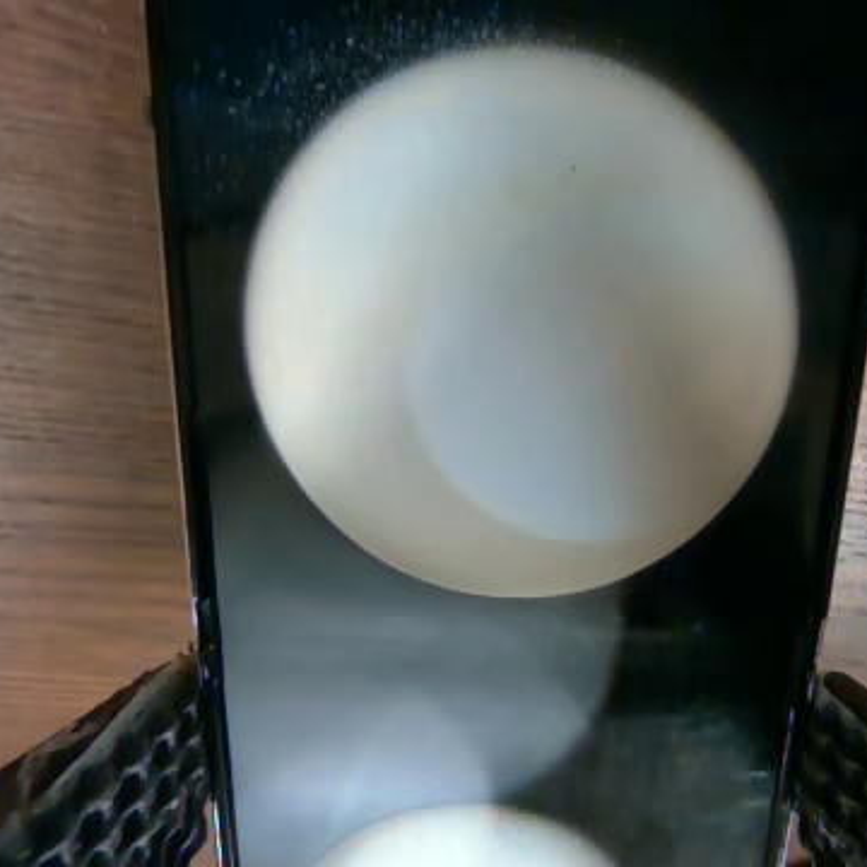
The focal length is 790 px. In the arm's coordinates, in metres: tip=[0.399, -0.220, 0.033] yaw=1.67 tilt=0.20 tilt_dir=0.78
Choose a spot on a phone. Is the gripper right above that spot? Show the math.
Phone: at (574, 711)
Going straight down, the gripper lands at: (511, 711)
Gap right in the picture ≈ 0.007 m
Gap up in the picture ≈ 0.008 m
Picture right, in the arm's axes = (cos(yaw), sin(yaw)) = (cos(1.67), sin(1.67)) = (-0.099, 0.995)
Picture up, in the arm's axes = (-sin(yaw), cos(yaw)) = (-0.995, -0.099)
Move = gap right · picture right + gap up · picture up = 0.007 · (-0.099, 0.995) + 0.008 · (-0.995, -0.099) = (-0.009, 0.006) m
New position = tip + move = (0.399, -0.220) + (-0.009, 0.006) = (0.390, -0.214) m
Distance to move = √((-0.009)² + 0.006²) = 0.011 m
Lined up (within 0.02 m)? 0.011 < 0.02, so yes
